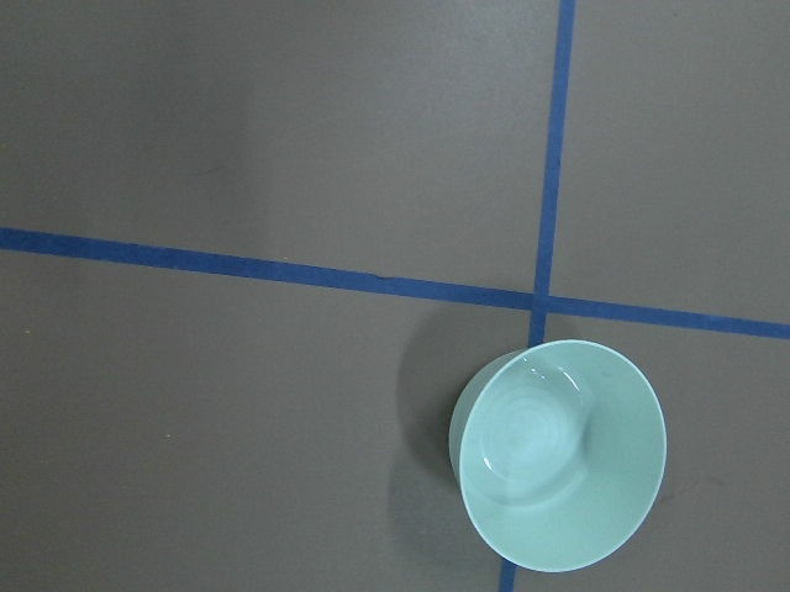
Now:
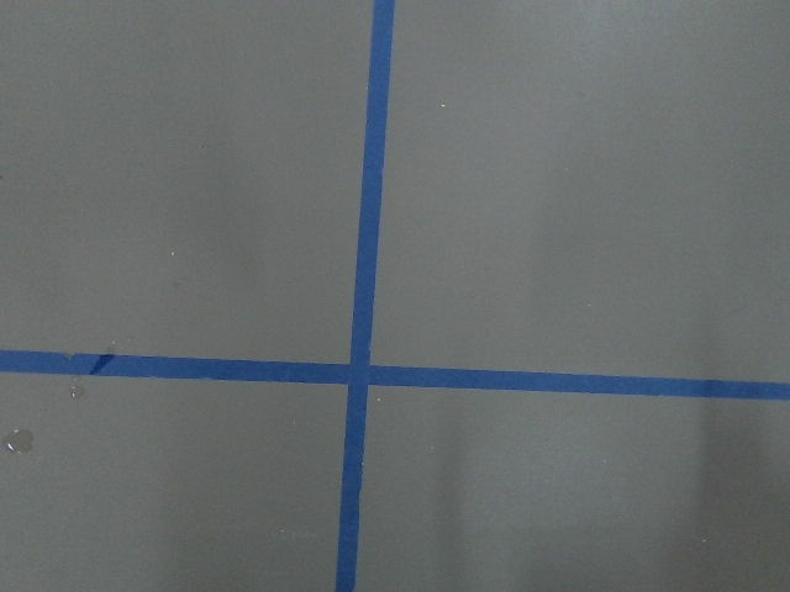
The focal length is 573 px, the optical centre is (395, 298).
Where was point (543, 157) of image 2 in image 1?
out of view
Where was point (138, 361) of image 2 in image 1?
out of view
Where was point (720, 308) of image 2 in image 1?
[194, 170]
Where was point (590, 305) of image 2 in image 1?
[19, 148]
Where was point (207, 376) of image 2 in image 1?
out of view
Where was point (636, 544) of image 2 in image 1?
[83, 432]
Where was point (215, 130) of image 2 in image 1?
out of view
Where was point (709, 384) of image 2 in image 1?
[180, 254]
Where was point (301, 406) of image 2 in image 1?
out of view
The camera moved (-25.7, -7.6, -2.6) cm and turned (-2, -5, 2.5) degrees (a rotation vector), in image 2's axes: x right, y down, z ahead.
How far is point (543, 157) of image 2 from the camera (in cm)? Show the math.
Match in image 1: out of view, so can't triangulate
Depth ≈ 29.3 cm
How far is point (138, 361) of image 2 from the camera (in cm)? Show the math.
Match in image 1: out of view, so can't triangulate
Depth ≈ 26.7 cm
